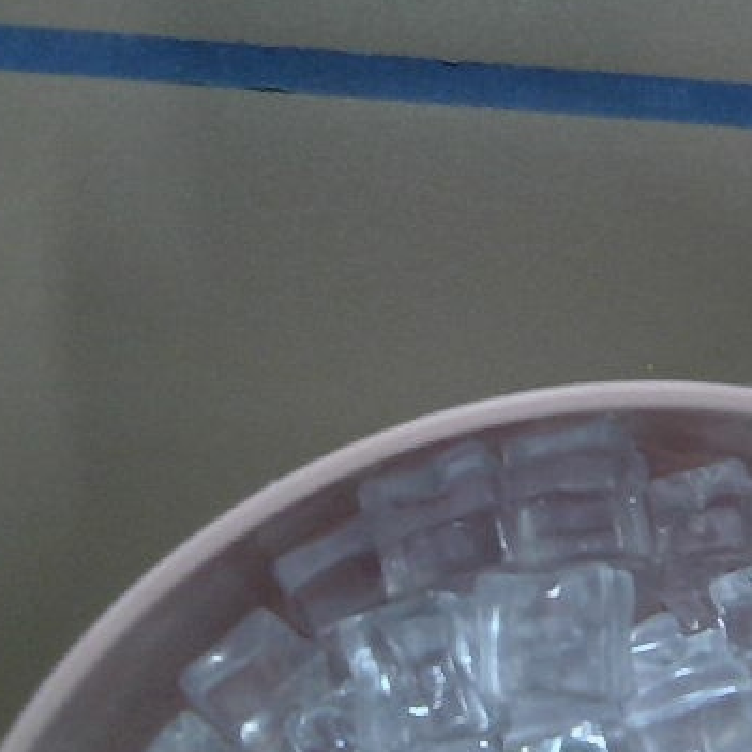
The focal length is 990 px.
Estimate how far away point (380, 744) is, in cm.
17.3
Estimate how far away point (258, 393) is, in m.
0.228
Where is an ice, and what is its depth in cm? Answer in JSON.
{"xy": [575, 478], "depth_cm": 17.2}
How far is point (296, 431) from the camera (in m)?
0.229
